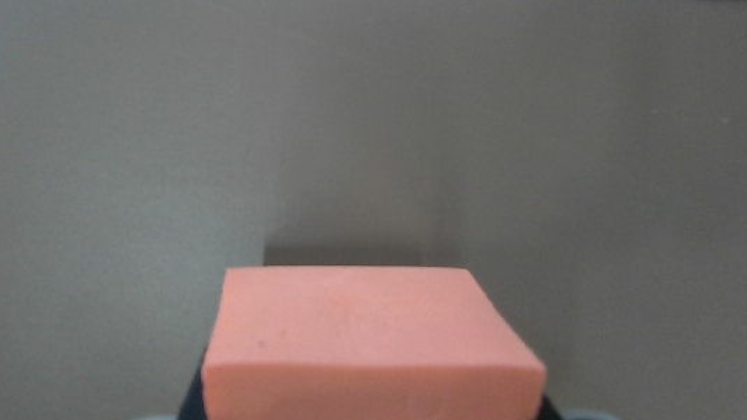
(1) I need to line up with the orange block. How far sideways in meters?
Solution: Something like 0.004 m left.
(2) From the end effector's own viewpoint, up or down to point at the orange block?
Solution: That's a move up.
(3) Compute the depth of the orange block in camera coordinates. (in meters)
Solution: Estimated at 0.115 m.
